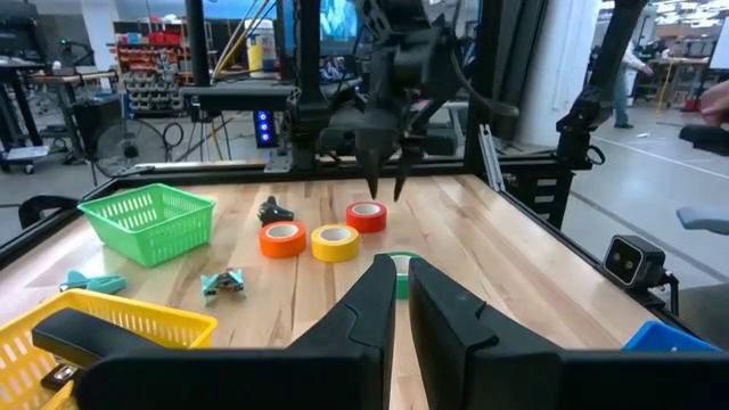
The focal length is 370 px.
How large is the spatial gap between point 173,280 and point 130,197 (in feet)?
0.62

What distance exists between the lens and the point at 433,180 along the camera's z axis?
0.73 metres

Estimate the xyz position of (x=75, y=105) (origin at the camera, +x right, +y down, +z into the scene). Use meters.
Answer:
(-2.021, -0.717, 2.524)

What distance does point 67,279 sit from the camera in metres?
0.39

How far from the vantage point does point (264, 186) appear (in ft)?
2.29

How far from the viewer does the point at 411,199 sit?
643mm

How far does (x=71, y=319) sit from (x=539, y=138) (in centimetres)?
389.9

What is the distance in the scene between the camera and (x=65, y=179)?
2508 mm

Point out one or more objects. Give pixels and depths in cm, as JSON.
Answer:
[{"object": "roll", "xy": [366, 214], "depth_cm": 53.8}]

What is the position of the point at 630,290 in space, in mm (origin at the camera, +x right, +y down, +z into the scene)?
(296, 92, 411)

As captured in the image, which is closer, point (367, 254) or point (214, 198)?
point (367, 254)

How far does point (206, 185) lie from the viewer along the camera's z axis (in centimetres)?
70.3

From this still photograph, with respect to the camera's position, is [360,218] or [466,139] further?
[466,139]

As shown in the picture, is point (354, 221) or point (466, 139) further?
point (466, 139)

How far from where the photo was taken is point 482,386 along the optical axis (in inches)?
2.15

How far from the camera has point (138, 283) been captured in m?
0.42

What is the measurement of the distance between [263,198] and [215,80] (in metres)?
0.62

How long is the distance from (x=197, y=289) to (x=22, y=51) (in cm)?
333.1
